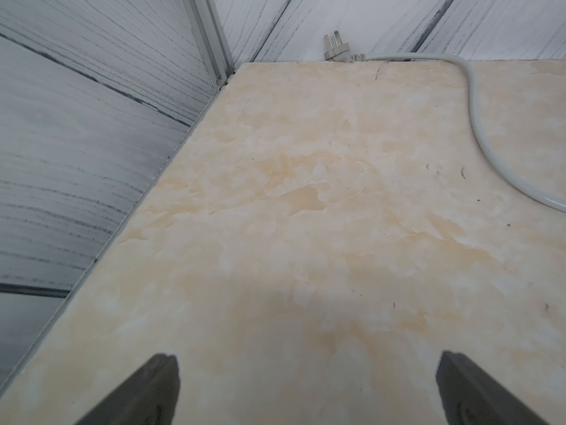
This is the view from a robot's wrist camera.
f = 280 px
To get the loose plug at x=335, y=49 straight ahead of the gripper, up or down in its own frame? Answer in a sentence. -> Shift up.
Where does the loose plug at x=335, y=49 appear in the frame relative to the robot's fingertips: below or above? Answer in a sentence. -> The loose plug at x=335, y=49 appears above the robot's fingertips in the frame.
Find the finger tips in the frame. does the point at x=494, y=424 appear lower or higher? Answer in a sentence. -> The point at x=494, y=424 is lower in the frame.
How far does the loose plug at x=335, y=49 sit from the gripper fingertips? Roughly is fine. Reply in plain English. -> Distance from the fingertips to the loose plug at x=335, y=49: 35 cm.
